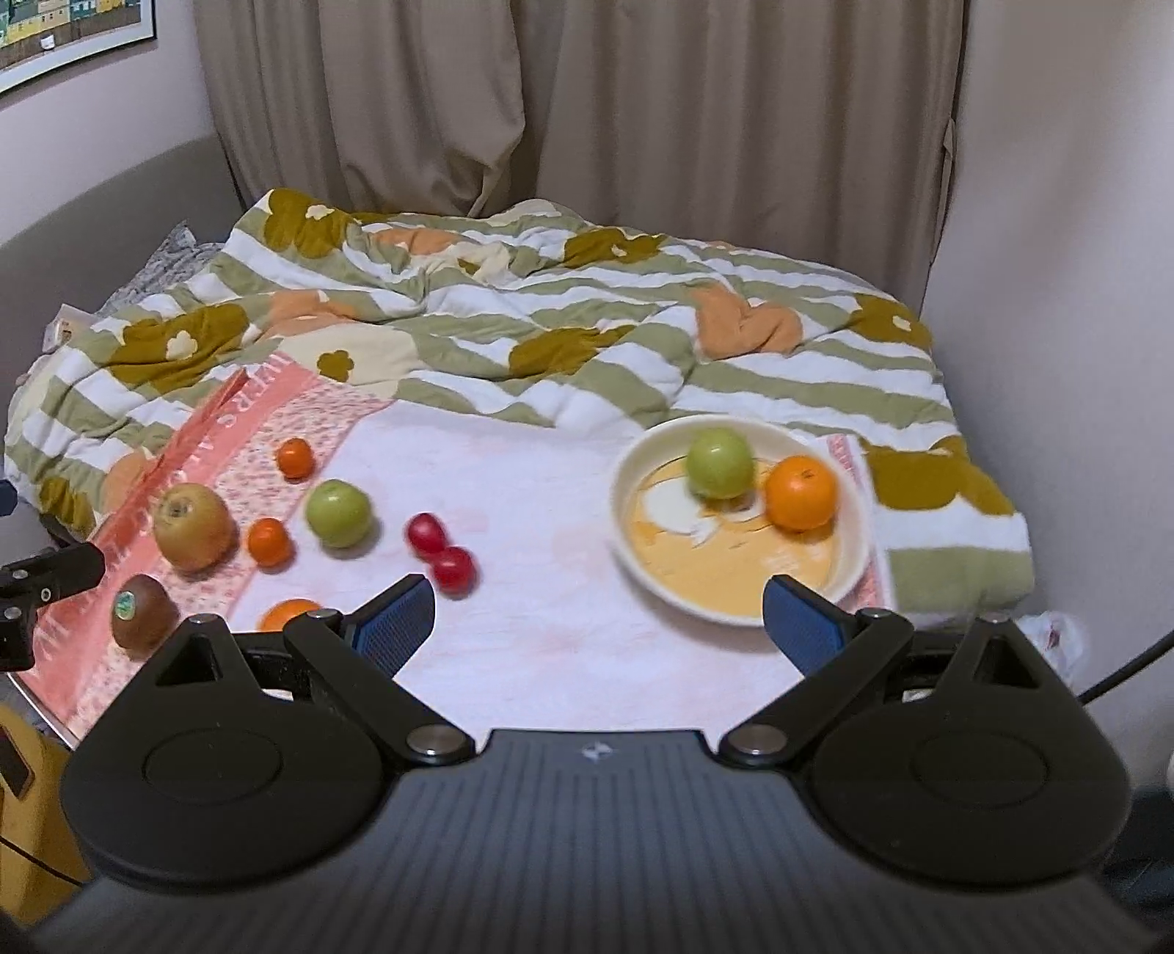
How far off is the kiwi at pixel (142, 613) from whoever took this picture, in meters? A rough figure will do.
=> I'd estimate 0.28 meters.
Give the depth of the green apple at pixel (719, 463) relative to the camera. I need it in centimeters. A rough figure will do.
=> 40 centimeters, roughly.
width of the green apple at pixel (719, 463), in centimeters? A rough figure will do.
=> Just about 5 centimeters.
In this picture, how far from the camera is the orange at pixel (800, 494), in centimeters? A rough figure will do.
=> It's roughly 37 centimeters from the lens.
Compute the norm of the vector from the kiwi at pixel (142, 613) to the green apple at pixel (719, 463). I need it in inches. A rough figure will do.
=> Looks like 18 inches.
